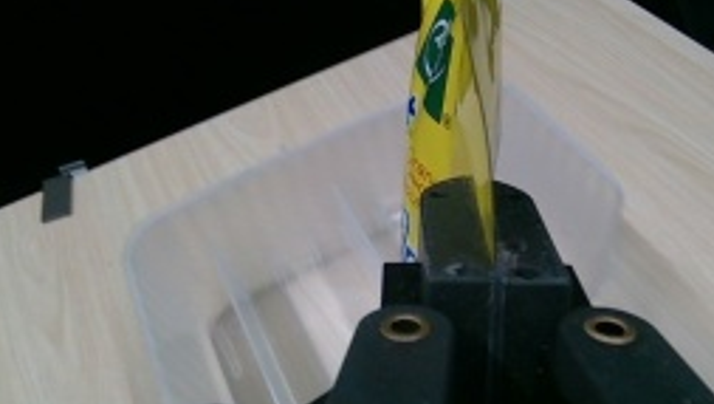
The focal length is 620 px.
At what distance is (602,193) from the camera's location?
0.315 metres

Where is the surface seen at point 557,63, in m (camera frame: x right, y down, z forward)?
(0.171, -0.118, 0.505)

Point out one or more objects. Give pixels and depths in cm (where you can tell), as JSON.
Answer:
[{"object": "bin", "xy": [221, 252], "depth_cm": 36.8}, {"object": "pouch", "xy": [452, 66]}]

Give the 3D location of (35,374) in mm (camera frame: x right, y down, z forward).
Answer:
(-195, 104, 393)

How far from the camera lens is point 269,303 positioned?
0.398m

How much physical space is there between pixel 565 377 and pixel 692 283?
343mm

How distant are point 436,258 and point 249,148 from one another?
16.74 inches

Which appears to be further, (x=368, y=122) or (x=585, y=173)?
(x=368, y=122)

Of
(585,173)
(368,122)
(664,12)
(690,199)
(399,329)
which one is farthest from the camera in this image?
(664,12)

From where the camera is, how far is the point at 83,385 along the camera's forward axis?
0.383 m

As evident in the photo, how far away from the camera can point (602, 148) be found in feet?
1.438

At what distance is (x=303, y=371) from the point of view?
0.367m

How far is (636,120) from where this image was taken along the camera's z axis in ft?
1.479

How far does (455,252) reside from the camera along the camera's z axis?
0.270 ft

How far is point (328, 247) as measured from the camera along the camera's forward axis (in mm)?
409

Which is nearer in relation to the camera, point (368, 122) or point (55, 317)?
point (368, 122)

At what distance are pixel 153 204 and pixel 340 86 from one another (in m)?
0.178

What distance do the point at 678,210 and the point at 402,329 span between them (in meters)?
0.383
